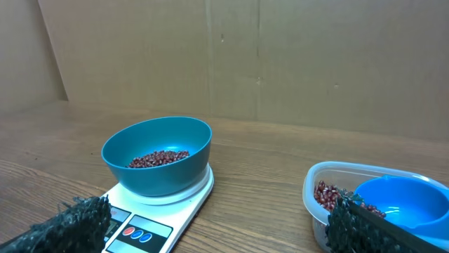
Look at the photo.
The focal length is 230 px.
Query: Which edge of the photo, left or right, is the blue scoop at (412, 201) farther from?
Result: Left
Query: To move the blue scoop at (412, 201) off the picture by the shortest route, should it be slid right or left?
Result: Right
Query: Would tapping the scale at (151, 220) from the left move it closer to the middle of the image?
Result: Yes
